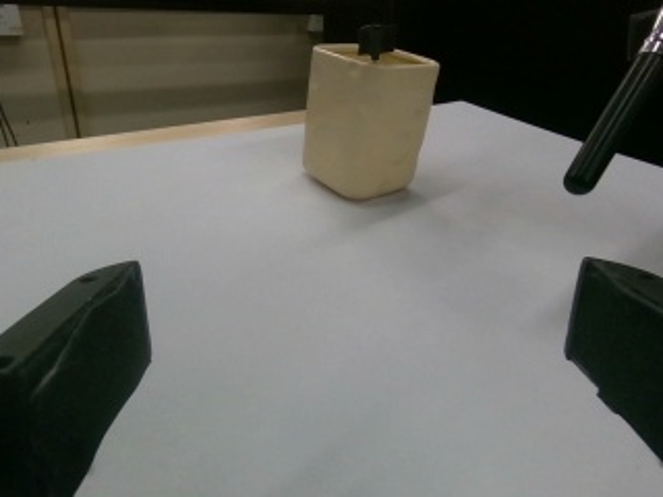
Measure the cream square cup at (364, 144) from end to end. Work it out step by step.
Real size ~ 10.5 cm
Edges: (357, 200), (375, 62)
Size in the image = sqrt((375 - 357)**2 + (200 - 62)**2) = 139 px
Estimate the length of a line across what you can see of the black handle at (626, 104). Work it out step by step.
Real size ~ 7.9 cm
Edges: (574, 191), (657, 55)
Size in the image = sqrt((657 - 574)**2 + (191 - 55)**2) = 159 px
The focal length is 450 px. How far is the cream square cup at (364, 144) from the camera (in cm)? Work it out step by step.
Distance from the camera = focal length * real size / size in the image = 450 * 10.5 / 139 = 34.0 cm
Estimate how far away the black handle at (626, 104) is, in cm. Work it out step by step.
Distance from the camera = focal length * real size / size in the image = 450 * 7.9 / 159 = 22.4 cm
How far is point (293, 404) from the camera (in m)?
0.199
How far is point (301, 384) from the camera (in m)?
0.209
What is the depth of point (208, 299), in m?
0.253
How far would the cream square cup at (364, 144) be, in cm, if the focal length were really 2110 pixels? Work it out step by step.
Distance from the camera = focal length * real size / size in the image = 2110 * 10.5 / 139 = 159.4 cm
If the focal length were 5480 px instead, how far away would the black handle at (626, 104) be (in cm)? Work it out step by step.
Distance from the camera = focal length * real size / size in the image = 5480 * 7.9 / 159 = 272.3 cm
